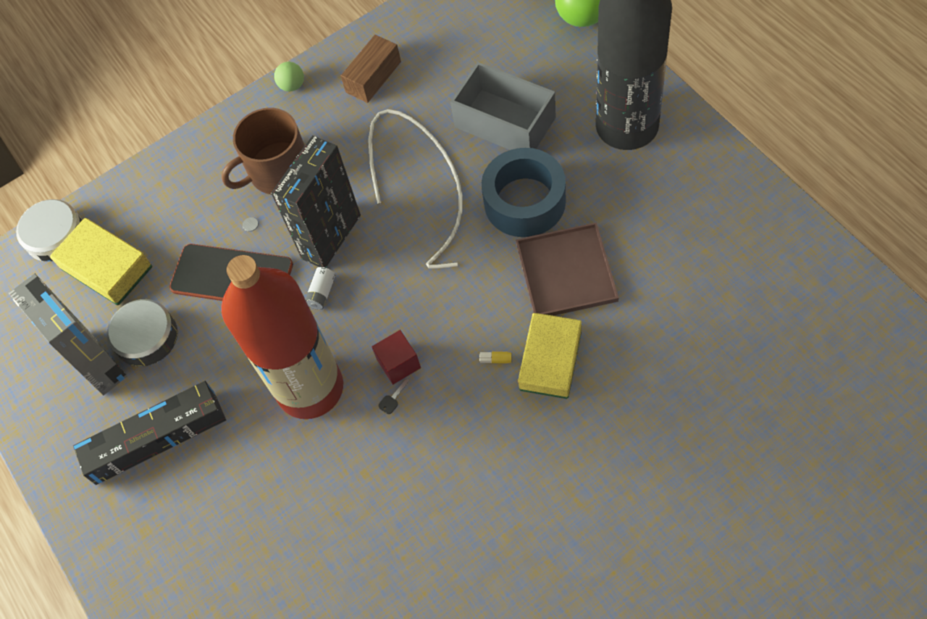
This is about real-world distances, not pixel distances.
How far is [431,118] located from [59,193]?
136.6 centimetres

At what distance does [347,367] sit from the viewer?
4.487 ft

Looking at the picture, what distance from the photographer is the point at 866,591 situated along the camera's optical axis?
1.184m

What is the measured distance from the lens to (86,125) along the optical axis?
2.633 metres

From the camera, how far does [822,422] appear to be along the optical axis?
1.276m

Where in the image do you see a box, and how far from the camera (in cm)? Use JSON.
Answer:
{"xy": [149, 433], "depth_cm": 131.0}

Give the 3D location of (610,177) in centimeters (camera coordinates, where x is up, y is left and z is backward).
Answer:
(17.9, -20.0, -145.9)

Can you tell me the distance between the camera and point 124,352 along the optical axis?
1.369 metres

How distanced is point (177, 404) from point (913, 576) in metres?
0.881

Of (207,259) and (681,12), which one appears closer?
(207,259)

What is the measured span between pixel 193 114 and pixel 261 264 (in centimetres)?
130.7

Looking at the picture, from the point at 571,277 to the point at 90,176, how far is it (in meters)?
1.585

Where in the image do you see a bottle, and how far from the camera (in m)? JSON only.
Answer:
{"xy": [281, 338], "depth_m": 1.145}

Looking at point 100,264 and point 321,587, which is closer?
point 321,587

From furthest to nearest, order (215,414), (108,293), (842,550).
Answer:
1. (108,293)
2. (215,414)
3. (842,550)

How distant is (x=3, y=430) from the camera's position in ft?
4.508

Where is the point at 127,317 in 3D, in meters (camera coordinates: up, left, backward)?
(-0.010, 0.437, -1.392)

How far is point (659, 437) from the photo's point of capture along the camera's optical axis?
1.287m

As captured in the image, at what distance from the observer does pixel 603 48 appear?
1.324m
